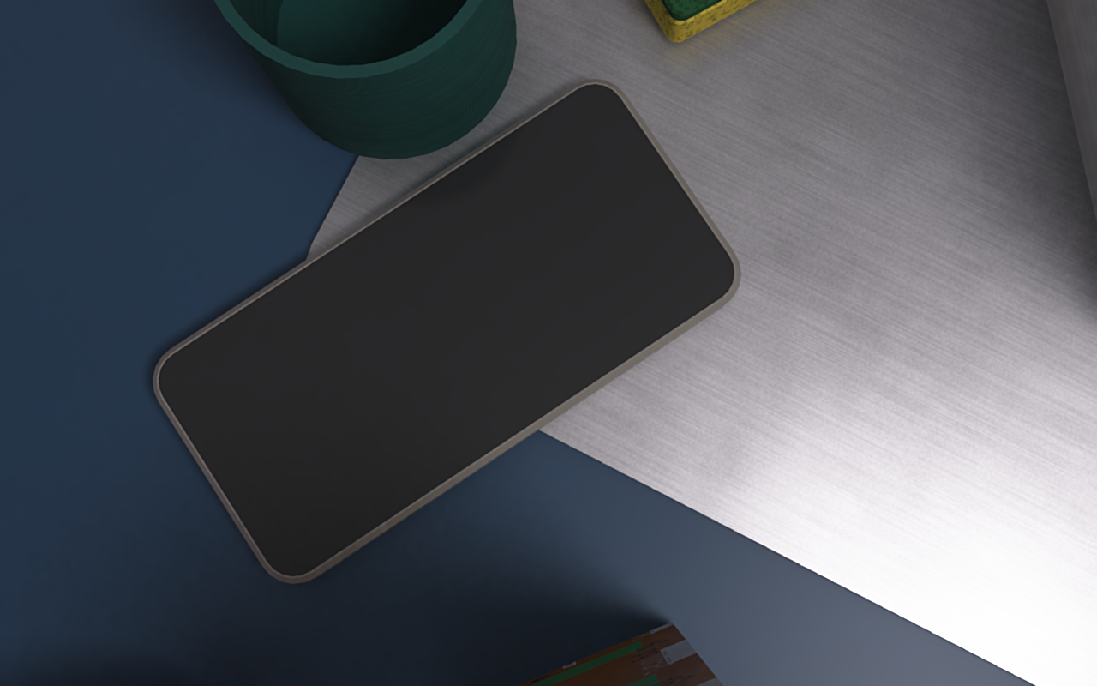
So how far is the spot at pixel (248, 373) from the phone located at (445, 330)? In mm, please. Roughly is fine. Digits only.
55

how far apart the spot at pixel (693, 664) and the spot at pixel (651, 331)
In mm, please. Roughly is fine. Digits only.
126

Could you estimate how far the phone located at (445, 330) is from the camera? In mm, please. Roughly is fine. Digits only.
405

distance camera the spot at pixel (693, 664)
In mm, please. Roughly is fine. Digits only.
297

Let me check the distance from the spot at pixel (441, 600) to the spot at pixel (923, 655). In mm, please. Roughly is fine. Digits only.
132

